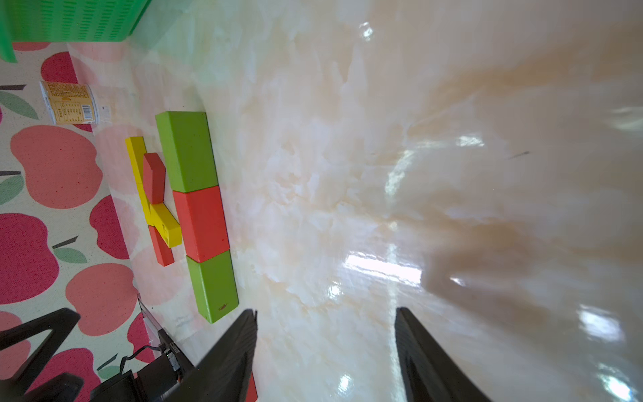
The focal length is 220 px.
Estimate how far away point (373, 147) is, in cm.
10.9
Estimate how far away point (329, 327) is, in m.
0.156
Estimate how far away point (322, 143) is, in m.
0.127
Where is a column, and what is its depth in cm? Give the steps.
Position in the image: (198, 215)
Edges: (180, 112), (219, 318)
Size in pixels = √((219 - 180)² + (318 - 112)²) = 210 px
Actual size ≈ 17.9 cm
Depth = focal length · actual size / size in pixels = 220 · 17.9 / 210 = 18.8 cm
